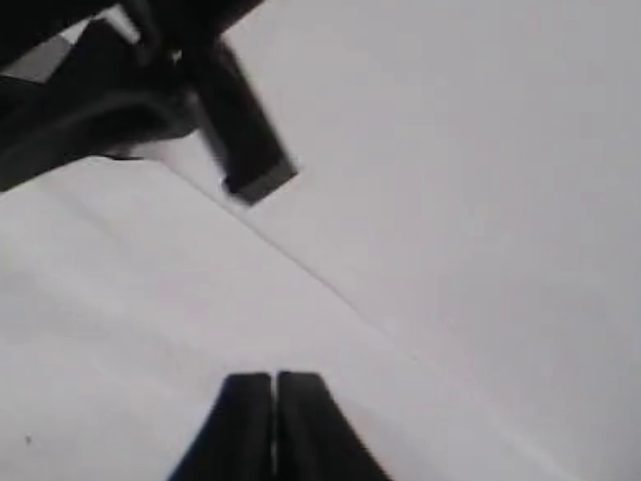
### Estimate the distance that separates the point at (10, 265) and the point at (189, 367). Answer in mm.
148 millimeters

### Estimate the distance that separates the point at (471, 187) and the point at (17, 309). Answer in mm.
495 millimeters

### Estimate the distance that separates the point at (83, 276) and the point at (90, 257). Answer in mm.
40 millimeters

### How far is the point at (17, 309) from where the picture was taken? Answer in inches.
20.8 inches

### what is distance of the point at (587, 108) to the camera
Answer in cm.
81.2 centimeters

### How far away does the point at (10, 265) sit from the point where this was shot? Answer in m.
0.575 meters

